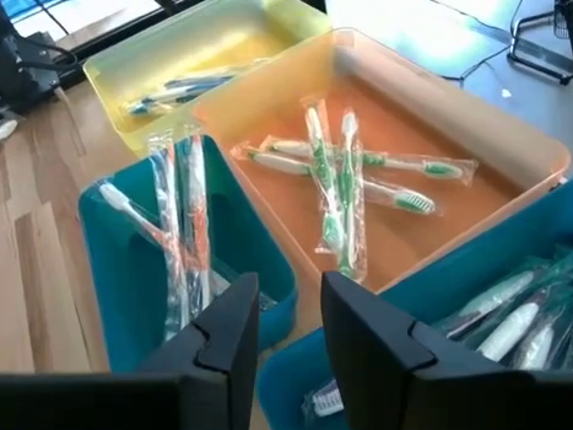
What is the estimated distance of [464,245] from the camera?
245mm

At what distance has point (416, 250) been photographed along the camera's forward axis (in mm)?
318

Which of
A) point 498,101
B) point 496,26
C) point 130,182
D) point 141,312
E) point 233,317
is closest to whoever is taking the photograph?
point 233,317

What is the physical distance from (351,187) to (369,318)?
0.28 metres

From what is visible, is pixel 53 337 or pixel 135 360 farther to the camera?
pixel 53 337

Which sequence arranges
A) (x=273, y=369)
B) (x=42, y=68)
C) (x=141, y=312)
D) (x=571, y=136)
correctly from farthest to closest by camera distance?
1. (x=571, y=136)
2. (x=42, y=68)
3. (x=141, y=312)
4. (x=273, y=369)

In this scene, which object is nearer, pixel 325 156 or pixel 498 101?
pixel 325 156

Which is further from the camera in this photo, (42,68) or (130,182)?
(42,68)

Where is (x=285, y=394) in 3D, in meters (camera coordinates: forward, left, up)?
(0.227, 0.001, -0.103)

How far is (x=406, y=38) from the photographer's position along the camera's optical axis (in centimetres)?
196.1

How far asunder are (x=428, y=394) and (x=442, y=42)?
6.993 ft

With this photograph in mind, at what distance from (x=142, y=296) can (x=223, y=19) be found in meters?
0.40

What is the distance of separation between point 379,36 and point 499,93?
0.69 meters

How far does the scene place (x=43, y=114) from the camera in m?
0.54

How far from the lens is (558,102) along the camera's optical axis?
5.037 feet

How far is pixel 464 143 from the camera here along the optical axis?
1.155 feet

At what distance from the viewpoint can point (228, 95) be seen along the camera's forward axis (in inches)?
15.33

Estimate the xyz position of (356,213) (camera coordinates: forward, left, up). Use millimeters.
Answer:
(339, -58, 2)

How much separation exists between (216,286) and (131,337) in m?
0.07

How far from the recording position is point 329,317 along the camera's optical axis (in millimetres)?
95

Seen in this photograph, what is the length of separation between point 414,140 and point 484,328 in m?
0.18

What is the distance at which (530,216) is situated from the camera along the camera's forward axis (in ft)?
0.86

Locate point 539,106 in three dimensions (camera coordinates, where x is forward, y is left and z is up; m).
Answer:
(1.540, -0.937, 0.404)
